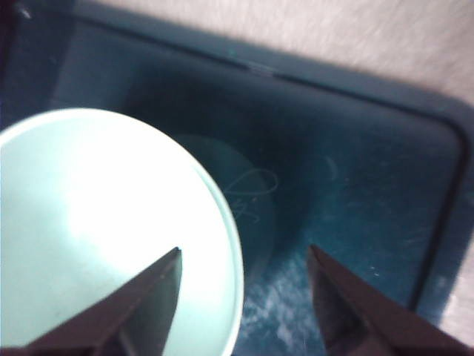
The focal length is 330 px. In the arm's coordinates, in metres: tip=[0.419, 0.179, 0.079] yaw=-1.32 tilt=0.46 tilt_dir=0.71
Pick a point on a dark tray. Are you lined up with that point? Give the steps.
Dark tray: pixel (343, 161)
Where the gripper would land: (245, 257)
Error right in the image ≈ 0.038 m
Error up in the image ≈ 0.040 m
Image right, in the arm's axes = (cos(yaw), sin(yaw)) = (cos(-1.32), sin(-1.32)) = (0.248, -0.969)
Image up, in the arm's axes = (-sin(yaw), cos(yaw)) = (0.969, 0.248)
Move = error right * image right + error up * image up = 0.038 * (0.248, -0.969) + 0.040 * (0.969, 0.248) = (0.048, -0.027) m
New position = tip + move = (0.419, 0.179) + (0.048, -0.027) = (0.467, 0.152) m
Distance to move = sqrt(0.048^2 + (-0.027)^2) = 0.055 m
Lined up (within 0.02 m)? 0.055 >= 0.02, so no
